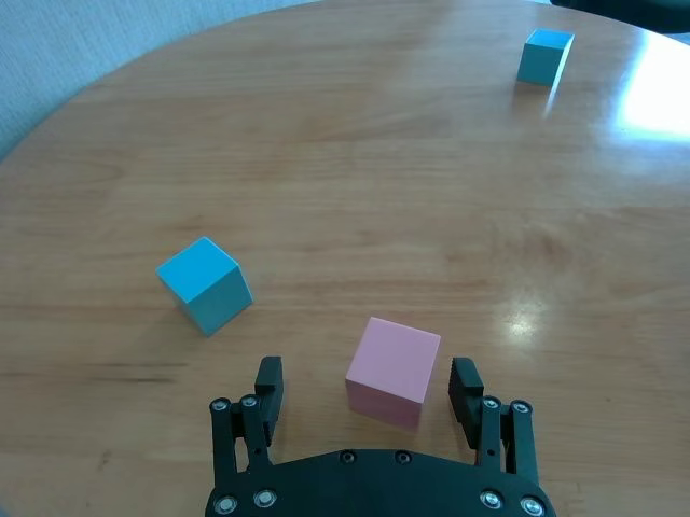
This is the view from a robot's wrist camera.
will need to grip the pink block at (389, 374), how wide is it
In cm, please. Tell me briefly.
Something like 2.9 cm.

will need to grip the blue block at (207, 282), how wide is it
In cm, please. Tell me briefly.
Looks like 3.2 cm.

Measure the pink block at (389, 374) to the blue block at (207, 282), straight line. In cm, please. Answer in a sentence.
They're about 9.4 cm apart.

